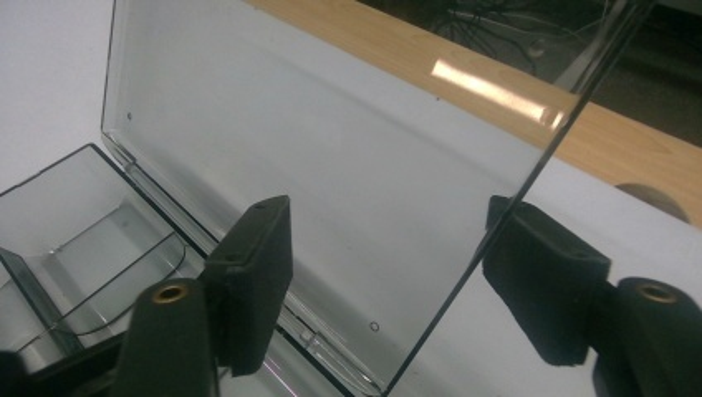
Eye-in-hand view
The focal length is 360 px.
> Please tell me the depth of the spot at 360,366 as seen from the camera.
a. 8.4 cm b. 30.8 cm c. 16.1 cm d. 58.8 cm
c. 16.1 cm
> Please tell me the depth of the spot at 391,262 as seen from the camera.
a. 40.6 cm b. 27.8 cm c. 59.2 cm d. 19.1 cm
d. 19.1 cm
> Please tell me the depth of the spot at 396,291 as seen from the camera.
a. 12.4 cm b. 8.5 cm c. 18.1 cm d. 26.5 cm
c. 18.1 cm
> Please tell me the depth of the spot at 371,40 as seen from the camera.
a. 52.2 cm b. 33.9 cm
b. 33.9 cm
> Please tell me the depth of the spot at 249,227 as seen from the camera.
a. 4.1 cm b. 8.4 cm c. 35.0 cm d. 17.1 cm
b. 8.4 cm
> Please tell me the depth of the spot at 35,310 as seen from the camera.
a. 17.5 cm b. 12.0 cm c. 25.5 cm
a. 17.5 cm
